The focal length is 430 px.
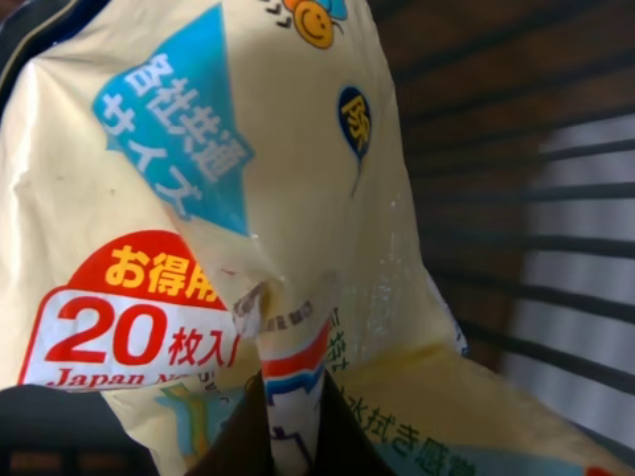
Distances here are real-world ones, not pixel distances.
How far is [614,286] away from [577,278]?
0.02 m

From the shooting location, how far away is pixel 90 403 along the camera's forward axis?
262 mm

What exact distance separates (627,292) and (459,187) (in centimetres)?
11.2

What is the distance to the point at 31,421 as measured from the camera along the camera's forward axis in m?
0.24

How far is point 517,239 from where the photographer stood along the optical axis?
277mm

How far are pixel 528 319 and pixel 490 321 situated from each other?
0.081 feet

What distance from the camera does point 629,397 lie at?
0.725ft

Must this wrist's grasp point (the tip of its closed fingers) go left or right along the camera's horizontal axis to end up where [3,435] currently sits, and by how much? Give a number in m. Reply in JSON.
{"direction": "left", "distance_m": 0.175}

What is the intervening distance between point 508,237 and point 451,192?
1.90 inches

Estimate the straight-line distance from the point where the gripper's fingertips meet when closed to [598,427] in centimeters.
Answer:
21.1

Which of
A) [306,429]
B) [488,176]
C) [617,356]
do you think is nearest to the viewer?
[306,429]

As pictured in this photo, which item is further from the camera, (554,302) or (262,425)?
(554,302)

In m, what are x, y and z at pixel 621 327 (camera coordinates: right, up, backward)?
(0.155, -0.046, -0.229)

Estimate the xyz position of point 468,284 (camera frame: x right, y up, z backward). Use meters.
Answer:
(0.103, -0.032, -0.300)

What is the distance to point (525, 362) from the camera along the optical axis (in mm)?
262

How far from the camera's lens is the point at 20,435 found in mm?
239

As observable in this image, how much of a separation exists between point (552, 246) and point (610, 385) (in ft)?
0.26

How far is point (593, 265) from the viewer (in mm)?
242

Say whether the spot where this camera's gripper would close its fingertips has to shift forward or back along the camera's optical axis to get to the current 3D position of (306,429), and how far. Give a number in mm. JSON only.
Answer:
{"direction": "back", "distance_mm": 21}

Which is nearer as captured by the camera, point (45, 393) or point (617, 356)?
point (617, 356)

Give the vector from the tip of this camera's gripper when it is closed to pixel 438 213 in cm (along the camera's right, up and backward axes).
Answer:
(9.6, 5.2, -22.7)

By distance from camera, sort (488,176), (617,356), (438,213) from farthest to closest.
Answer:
(438,213), (488,176), (617,356)

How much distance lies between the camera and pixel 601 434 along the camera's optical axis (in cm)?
22.6

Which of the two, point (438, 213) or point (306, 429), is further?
point (438, 213)

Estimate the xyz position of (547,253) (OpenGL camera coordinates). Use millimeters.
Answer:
(135, -9, -262)

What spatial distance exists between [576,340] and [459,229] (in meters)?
0.10

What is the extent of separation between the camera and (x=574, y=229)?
9.82 inches
